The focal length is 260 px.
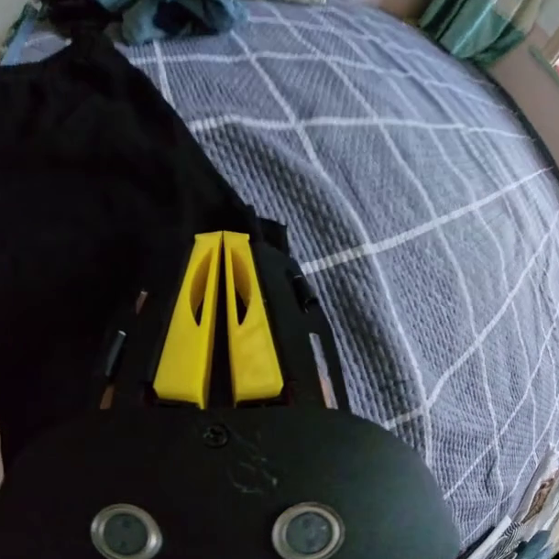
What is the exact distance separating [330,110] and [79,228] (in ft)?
1.280

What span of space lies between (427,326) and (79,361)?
15.28 inches

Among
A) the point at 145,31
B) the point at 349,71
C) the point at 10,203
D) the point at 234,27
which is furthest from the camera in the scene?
the point at 349,71

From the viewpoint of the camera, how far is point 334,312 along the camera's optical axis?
0.897ft

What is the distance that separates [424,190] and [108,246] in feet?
1.471

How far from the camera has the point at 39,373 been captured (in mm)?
150

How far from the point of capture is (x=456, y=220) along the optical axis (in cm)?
39.0

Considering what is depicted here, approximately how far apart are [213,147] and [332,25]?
67.5cm

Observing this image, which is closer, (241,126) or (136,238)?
(136,238)

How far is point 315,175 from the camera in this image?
0.943 ft

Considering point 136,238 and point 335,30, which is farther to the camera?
point 335,30

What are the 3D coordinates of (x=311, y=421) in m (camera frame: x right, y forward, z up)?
(0.008, 0.054, -0.032)

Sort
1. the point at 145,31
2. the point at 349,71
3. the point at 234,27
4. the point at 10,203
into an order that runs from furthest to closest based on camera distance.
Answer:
the point at 349,71
the point at 234,27
the point at 145,31
the point at 10,203

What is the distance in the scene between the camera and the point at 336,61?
1.379 feet

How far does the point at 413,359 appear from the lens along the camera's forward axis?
0.915 feet

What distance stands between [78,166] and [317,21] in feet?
2.496

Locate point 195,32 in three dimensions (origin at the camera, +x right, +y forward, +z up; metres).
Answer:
(-0.139, 0.319, 0.460)

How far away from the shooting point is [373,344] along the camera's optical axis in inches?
10.64

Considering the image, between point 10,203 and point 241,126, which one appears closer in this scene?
point 10,203

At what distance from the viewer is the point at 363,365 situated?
26.8 cm

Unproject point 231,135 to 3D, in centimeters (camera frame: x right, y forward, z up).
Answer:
(-5.4, 27.1, 17.1)

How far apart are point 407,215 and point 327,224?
0.148 meters

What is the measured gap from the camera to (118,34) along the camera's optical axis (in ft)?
0.871
